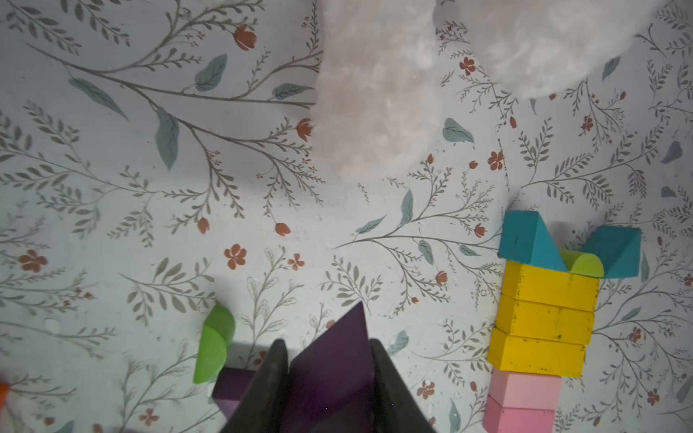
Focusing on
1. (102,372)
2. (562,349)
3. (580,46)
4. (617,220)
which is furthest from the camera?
(617,220)

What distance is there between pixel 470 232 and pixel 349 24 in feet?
0.572

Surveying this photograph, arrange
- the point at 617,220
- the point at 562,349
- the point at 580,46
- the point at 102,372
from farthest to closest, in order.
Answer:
the point at 617,220 > the point at 562,349 > the point at 102,372 > the point at 580,46

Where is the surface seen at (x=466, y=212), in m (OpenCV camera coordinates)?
(0.117, -0.001, 0.206)

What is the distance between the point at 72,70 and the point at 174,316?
170 millimetres

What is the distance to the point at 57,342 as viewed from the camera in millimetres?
162

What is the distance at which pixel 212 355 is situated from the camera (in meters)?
0.157

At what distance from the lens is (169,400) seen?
175 mm

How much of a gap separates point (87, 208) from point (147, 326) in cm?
8.5

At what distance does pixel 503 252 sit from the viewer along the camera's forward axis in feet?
0.692

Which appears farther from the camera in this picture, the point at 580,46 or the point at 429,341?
the point at 429,341

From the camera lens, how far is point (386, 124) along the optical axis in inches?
4.69

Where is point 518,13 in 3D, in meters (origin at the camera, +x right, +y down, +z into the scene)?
(0.081, -0.080, 0.103)

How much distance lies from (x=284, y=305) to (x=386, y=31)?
0.176m

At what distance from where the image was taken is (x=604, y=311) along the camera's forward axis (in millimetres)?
233

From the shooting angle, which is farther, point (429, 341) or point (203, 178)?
point (429, 341)

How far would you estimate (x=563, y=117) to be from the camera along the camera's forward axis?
217 mm

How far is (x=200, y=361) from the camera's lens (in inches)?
6.15

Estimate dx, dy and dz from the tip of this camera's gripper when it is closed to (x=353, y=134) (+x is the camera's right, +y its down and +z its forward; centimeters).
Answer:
(1.2, -8.9, 2.8)

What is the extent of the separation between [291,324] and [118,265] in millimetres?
125

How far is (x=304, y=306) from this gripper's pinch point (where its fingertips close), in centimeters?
9.5

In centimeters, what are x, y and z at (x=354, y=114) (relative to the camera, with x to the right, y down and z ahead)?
(1.2, -4.6, 12.1)

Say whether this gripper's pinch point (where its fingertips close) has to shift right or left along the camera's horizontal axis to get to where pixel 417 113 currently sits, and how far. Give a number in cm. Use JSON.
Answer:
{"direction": "right", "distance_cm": 4.4}

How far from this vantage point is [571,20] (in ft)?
0.318

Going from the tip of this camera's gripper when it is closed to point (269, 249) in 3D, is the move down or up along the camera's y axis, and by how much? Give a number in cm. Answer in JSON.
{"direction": "up", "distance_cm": 2.6}

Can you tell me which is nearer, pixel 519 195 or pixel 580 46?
pixel 580 46

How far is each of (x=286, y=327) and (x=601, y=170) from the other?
31.6 centimetres
